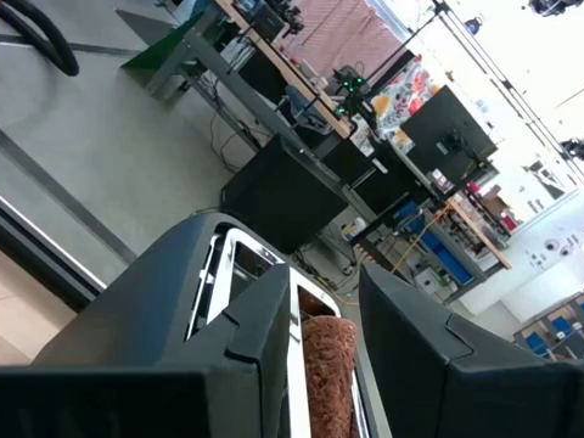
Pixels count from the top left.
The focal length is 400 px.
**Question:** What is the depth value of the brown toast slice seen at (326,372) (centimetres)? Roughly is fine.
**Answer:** It's about 19 centimetres away.

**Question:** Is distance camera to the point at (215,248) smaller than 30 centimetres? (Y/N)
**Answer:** Y

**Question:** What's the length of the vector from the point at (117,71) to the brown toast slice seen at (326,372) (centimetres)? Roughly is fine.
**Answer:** I get 293 centimetres.

